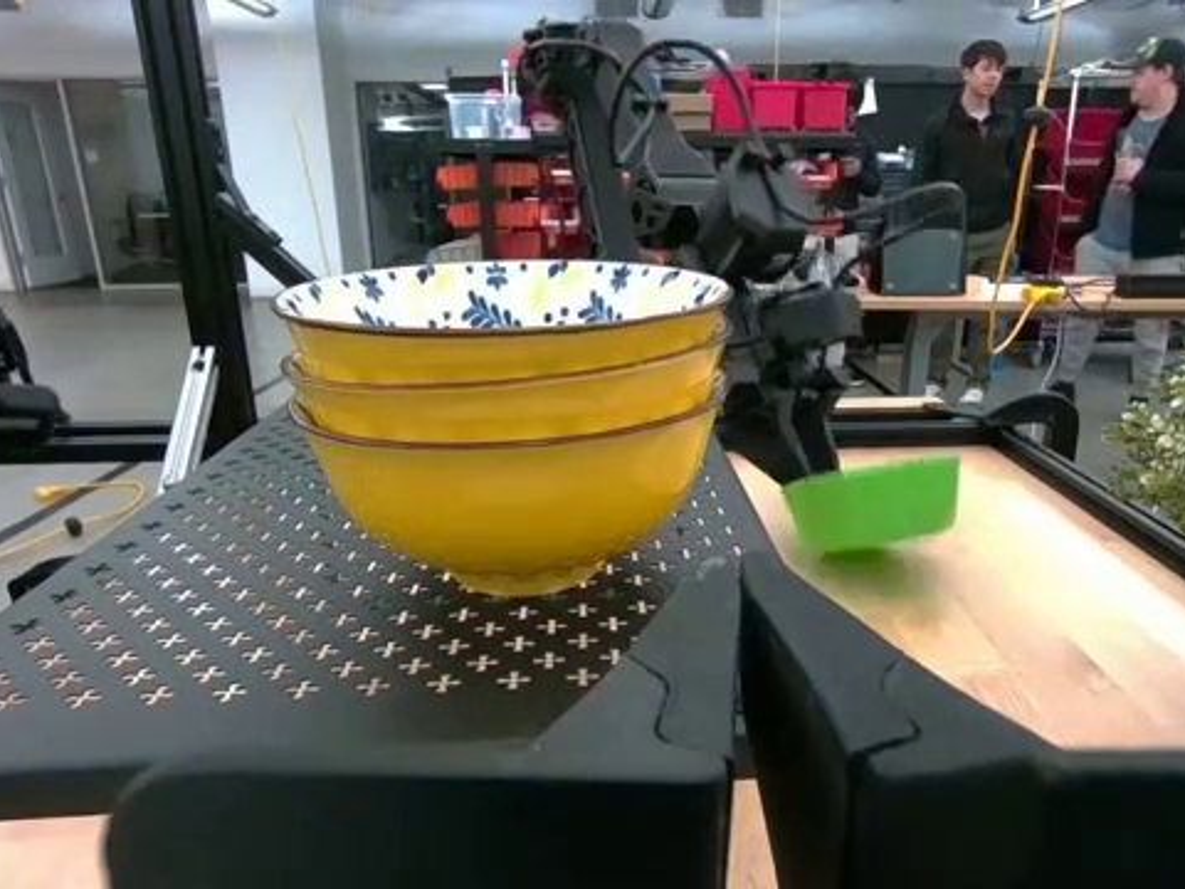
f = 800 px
Q1. Which way should the green bowl located at (870, 507) slide to get closer to the centre of the photo, left or right?
A1. left

Q2. To drag the green bowl located at (870, 507) away from the centre of the photo, which way should it be pulled, left or right?
A2. right

